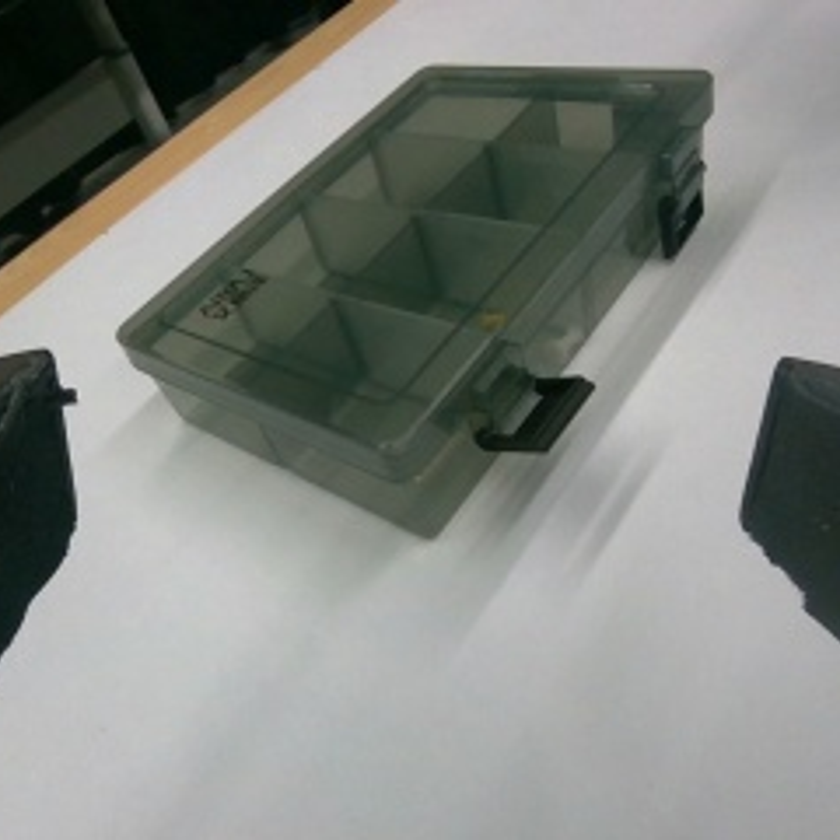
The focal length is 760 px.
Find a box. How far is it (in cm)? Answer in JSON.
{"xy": [362, 341], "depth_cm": 23.6}
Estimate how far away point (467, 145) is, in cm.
29.9
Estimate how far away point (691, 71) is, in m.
0.276
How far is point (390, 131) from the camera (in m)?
0.326
